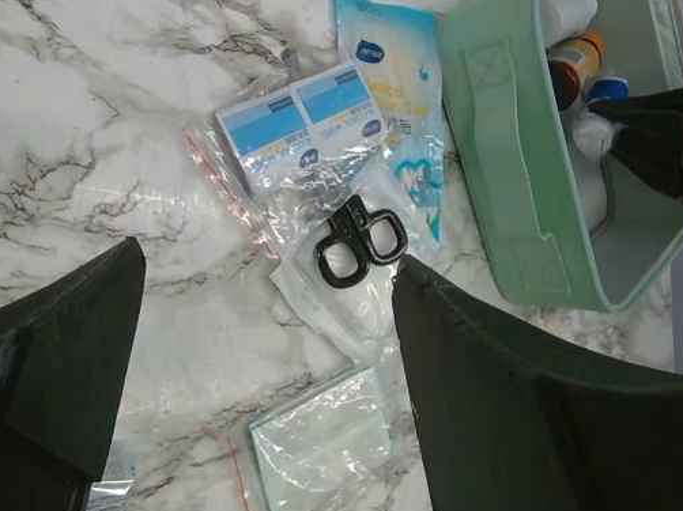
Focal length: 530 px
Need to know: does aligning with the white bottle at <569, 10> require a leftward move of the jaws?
no
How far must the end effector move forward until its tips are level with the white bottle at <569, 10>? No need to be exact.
0.32 metres
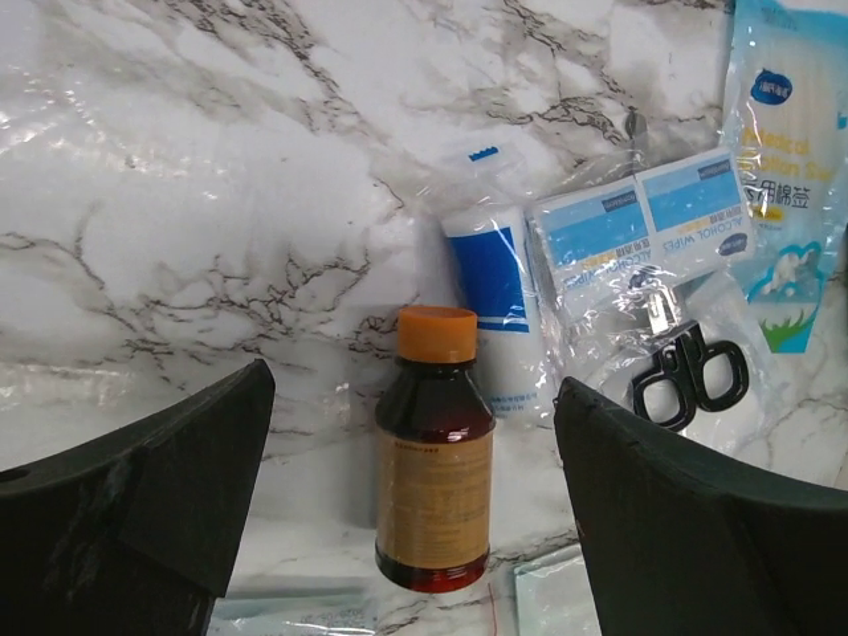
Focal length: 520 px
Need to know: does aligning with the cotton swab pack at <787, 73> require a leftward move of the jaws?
no
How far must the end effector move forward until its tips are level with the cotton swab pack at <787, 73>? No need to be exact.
0.17 metres
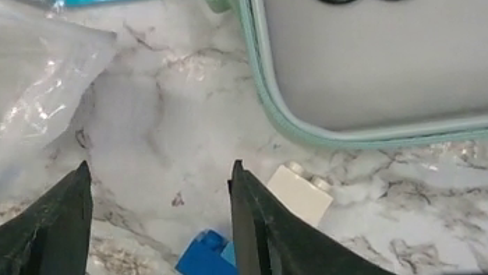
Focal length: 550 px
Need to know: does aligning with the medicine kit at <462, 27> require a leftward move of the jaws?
no
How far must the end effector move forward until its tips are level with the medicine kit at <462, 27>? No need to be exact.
0.14 metres
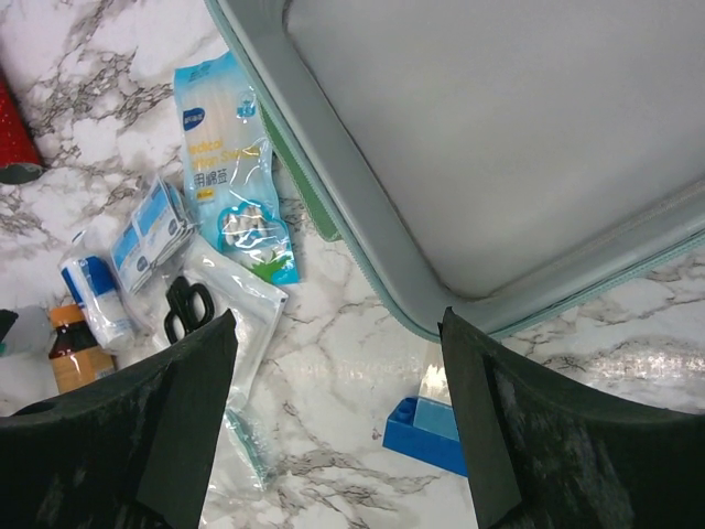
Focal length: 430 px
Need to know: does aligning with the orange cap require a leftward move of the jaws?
yes
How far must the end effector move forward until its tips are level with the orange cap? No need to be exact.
0.13 metres
